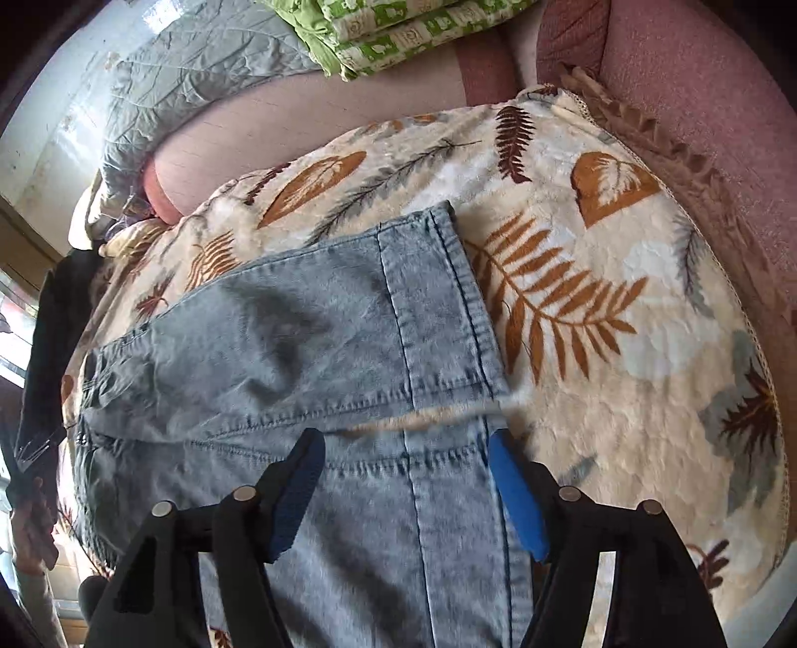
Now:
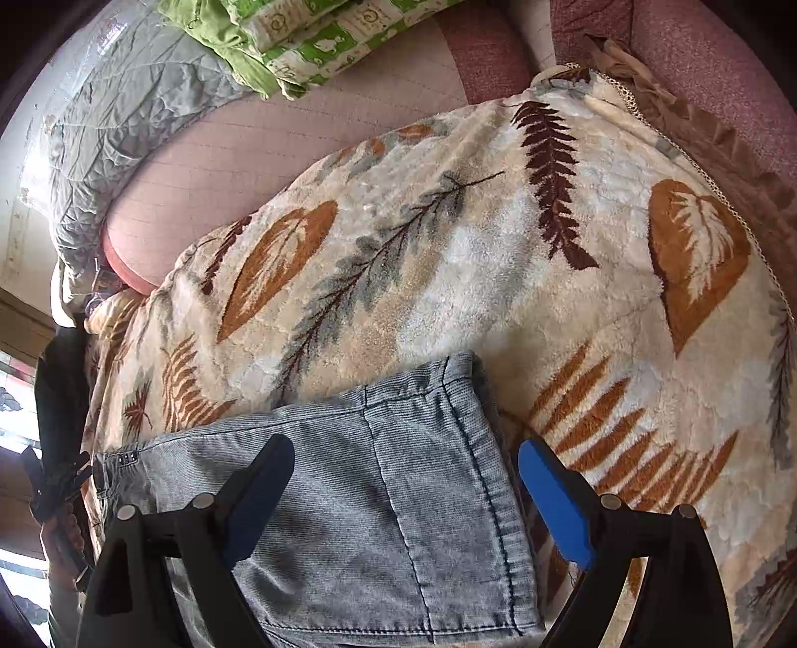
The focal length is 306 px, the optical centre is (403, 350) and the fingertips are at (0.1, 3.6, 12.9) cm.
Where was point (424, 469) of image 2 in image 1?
[414, 261]
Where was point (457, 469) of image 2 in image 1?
[436, 260]
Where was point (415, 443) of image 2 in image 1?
[409, 248]
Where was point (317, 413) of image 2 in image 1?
[342, 241]
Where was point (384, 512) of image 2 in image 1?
[382, 294]
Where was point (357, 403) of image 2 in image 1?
[373, 232]
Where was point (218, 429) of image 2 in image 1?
[254, 264]
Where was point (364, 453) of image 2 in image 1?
[373, 261]
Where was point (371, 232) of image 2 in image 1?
[390, 165]
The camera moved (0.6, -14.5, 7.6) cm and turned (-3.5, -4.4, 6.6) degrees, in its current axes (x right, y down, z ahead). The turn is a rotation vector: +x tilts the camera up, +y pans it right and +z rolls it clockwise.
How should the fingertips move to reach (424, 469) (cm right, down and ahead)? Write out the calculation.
Match in image 1: (414, 261)
Lens distortion: small
Corrected for the turn = (414, 261) rotated by (3.5, 4.4, -6.6) degrees = (426, 238)
Shift in y = 238 - 469 = -231 px
Pixels from centre = 238 - 350 = -112 px
Depth = (focal length * move down - pixels from centre * move ahead) / shift = (306 * (-14.5) - (-112) * 7.6) / (-231) = (-4437 - (-851.2)) / (-231) = -3585.8 / (-231) = 15.5 cm
Right of the camera: about 1.1 cm
Down from the camera: about 6.3 cm
From the fingertips = (right, down, depth) - fingertips = (1.1, 6.3, 15.5) - (0.1, 3.6, 12.9) = (1.0, 2.7, 2.6) cm
Between the fingers? no
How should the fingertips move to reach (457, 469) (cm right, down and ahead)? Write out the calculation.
Match in image 1: (436, 260)
Lens distortion: small
Corrected for the turn = (436, 260) rotated by (3.5, 4.4, -6.6) degrees = (449, 234)
Shift in y = 234 - 469 = -235 px
Pixels from centre = 234 - 350 = -116 px
Depth = (focal length * move down - pixels from centre * move ahead) / shift = (306 * (-14.5) - (-116) * 7.6) / (-235) = (-4437 - (-881.6)) / (-235) = -3555.4 / (-235) = 15.1 cm
Right of the camera: about 2.8 cm
Down from the camera: about 6.2 cm
From the fingertips = (right, down, depth) - fingertips = (2.8, 6.2, 15.1) - (0.1, 3.6, 12.9) = (2.7, 2.6, 2.2) cm
Between the fingers? no
